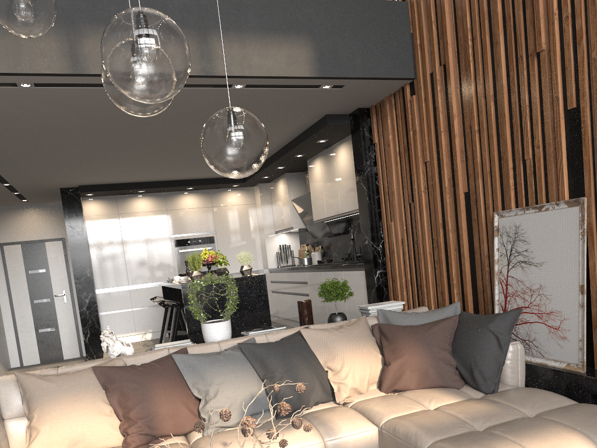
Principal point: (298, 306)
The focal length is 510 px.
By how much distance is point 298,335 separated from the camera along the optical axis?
338 centimetres

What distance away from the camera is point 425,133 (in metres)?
4.16

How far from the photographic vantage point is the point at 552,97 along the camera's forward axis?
3.01 meters

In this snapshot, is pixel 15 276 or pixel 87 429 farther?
pixel 15 276

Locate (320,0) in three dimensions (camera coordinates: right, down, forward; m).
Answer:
(0.17, -2.33, 3.89)

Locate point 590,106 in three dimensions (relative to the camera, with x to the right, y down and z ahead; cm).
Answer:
(160, -110, 280)

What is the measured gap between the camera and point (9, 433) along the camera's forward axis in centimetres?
286

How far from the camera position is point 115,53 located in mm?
1309

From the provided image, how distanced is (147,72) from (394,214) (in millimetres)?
3681

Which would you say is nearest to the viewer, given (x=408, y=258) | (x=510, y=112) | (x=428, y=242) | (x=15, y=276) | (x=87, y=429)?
(x=87, y=429)

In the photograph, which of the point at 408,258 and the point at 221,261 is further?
the point at 221,261

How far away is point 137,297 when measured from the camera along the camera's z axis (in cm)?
807

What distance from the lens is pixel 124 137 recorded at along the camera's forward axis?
5004mm

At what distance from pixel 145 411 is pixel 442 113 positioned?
3075mm

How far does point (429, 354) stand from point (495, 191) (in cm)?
126

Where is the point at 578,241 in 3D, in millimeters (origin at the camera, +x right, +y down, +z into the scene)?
(1602, -374, 2924)

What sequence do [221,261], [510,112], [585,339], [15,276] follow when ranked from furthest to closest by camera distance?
[15,276], [221,261], [510,112], [585,339]

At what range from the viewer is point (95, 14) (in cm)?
336

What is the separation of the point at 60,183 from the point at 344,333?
17.7 feet

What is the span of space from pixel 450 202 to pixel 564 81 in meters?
1.22

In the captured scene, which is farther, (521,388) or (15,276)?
(15,276)

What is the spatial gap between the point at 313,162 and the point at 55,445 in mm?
4913

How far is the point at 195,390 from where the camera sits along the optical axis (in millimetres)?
2963
